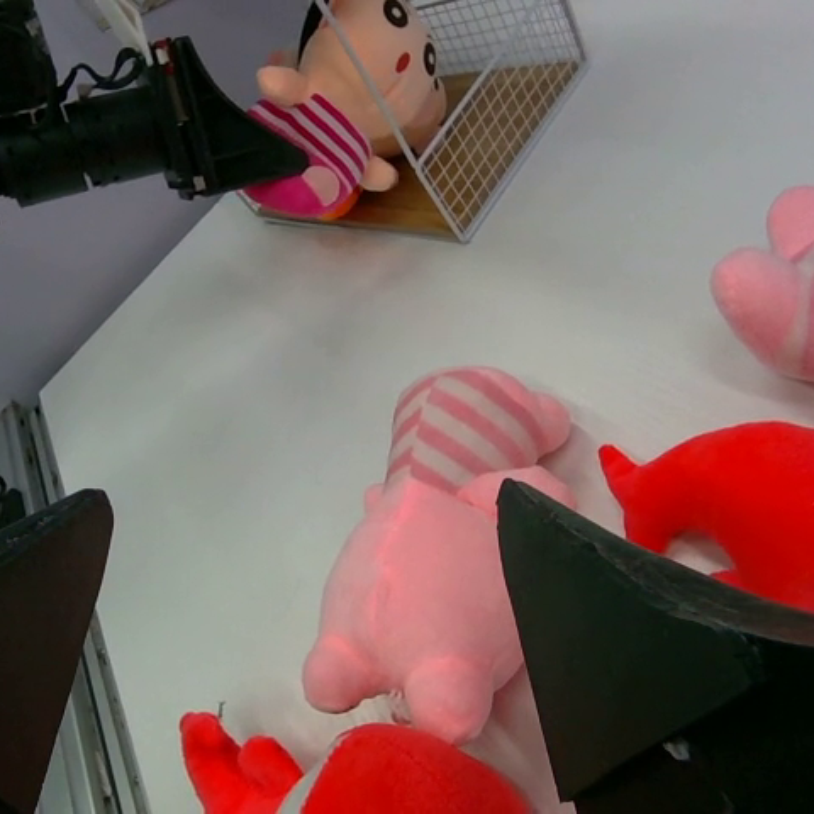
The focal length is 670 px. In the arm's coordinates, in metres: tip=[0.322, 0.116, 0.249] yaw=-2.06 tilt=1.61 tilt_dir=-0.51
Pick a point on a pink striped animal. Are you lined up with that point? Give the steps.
Pink striped animal: pixel (791, 301)
Spot straight below the gripper: (592, 751)
Error right in the picture ≈ 0.144 m
Error up in the picture ≈ 0.138 m
Picture right, in the arm's axes = (cos(yaw), sin(yaw)) = (cos(-2.06), sin(-2.06)) = (-0.470, -0.883)
Picture up, in the arm's axes = (-sin(yaw), cos(yaw)) = (0.883, -0.470)
Move = error right × picture right + error up × picture up = 0.144 × (-0.470, -0.883) + 0.138 × (0.883, -0.470) = (0.054, -0.192) m
Target = tip + move = (0.322, 0.116) + (0.054, -0.192) = (0.376, -0.076) m
Distance to move = √(0.054² + (-0.192)²) = 0.199 m
Lined up (within 0.02 m)? 0.199 ≥ 0.02, so no
